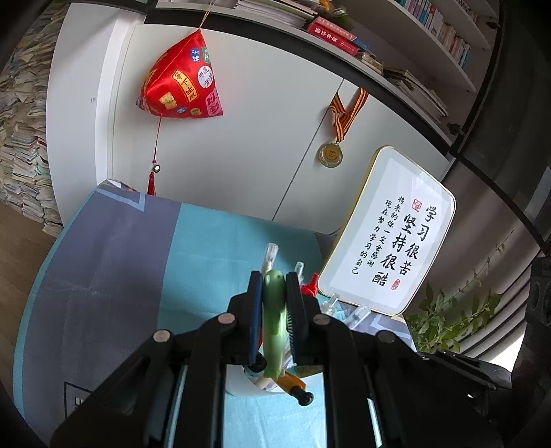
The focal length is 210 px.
shallower of the cup at pixel (241, 386) and the spot at pixel (308, 111) - the cup at pixel (241, 386)
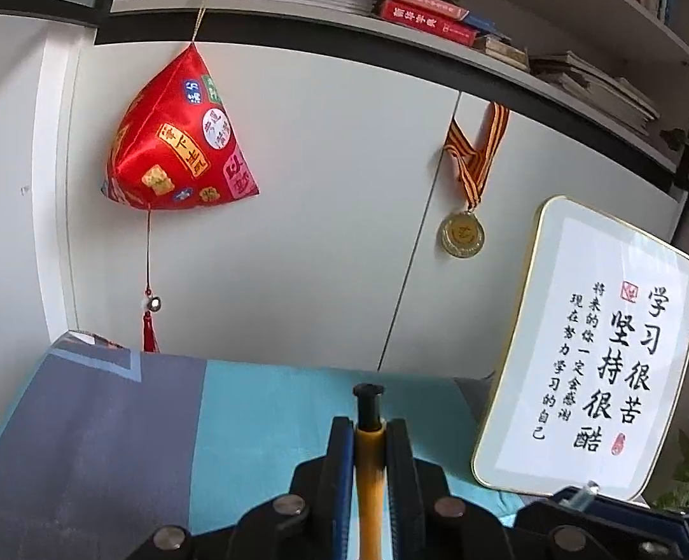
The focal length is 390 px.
shallower of the spot at pixel (578, 286) and the spot at pixel (75, 459) - the spot at pixel (75, 459)
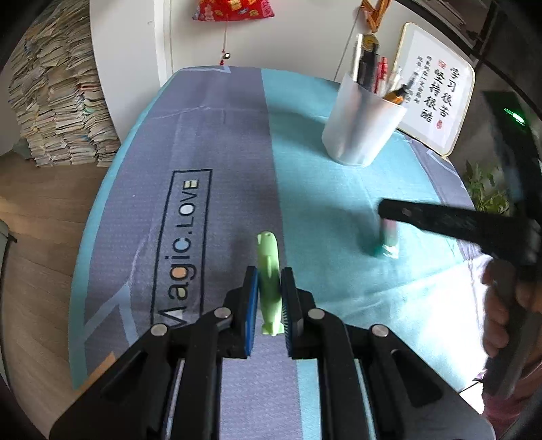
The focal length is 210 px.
shallower of the light green highlighter at pixel (269, 267) and the spot at pixel (263, 124) - the light green highlighter at pixel (269, 267)
